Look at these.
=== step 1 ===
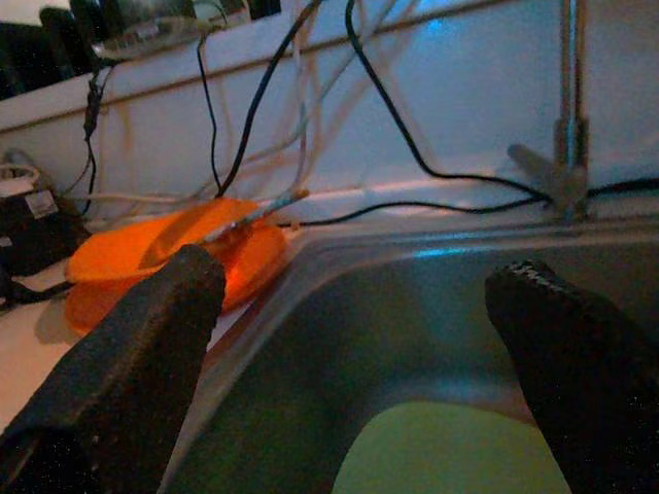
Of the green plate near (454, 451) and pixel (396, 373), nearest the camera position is the green plate near (454, 451).
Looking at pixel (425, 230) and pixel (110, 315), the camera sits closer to pixel (110, 315).
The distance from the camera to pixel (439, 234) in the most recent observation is 0.404 meters.
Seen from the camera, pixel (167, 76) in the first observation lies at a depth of 0.489 meters.
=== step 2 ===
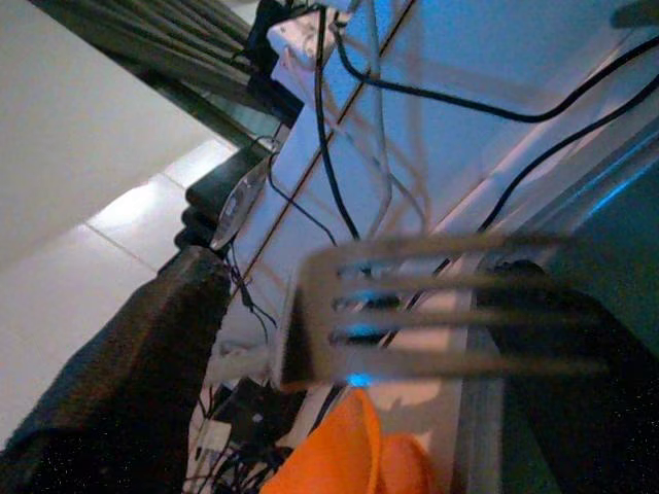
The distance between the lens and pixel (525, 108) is 0.364 meters.
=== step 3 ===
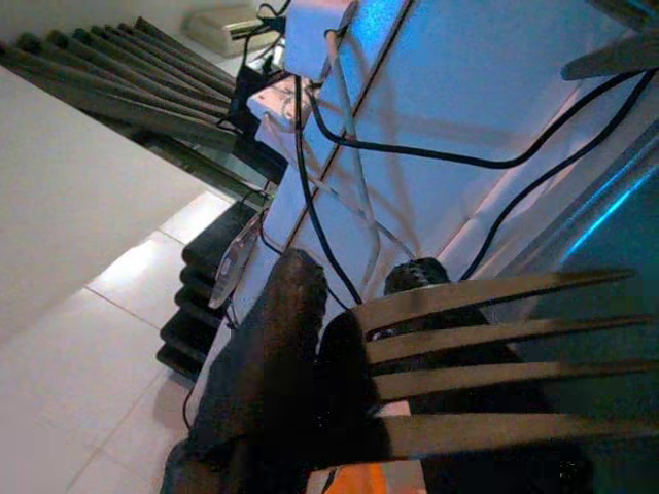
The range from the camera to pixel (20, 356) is 0.823 meters.
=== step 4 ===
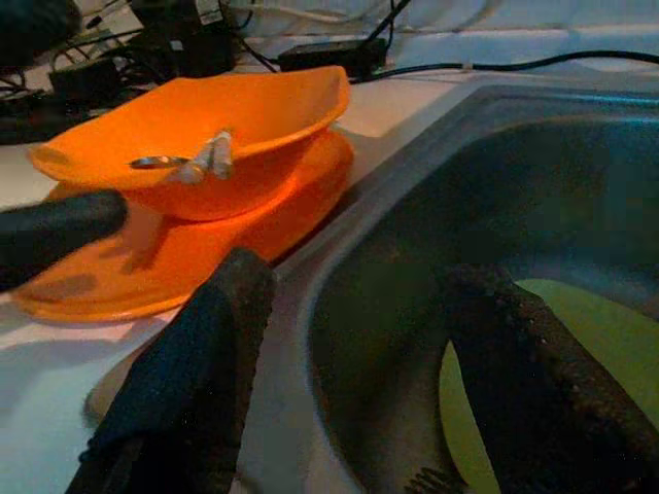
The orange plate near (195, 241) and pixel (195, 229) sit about 0.013 meters from each other.
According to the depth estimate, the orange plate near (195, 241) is 0.251 meters from the camera.
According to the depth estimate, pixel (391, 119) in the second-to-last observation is 0.386 meters from the camera.
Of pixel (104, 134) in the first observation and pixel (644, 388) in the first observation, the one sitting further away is pixel (104, 134) in the first observation.
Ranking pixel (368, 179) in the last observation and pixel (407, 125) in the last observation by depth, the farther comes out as pixel (407, 125) in the last observation.
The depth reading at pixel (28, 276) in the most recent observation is 0.140 meters.
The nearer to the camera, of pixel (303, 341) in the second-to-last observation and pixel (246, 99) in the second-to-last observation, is pixel (303, 341) in the second-to-last observation.
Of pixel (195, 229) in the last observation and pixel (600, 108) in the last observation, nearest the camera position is pixel (195, 229) in the last observation.
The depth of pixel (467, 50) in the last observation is 0.441 meters.
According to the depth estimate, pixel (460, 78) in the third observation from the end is 0.362 meters from the camera.
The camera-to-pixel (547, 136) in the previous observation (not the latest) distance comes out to 0.315 meters.
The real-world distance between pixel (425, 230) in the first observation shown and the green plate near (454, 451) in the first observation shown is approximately 0.203 meters.
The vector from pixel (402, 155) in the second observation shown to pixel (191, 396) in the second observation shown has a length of 0.384 meters.
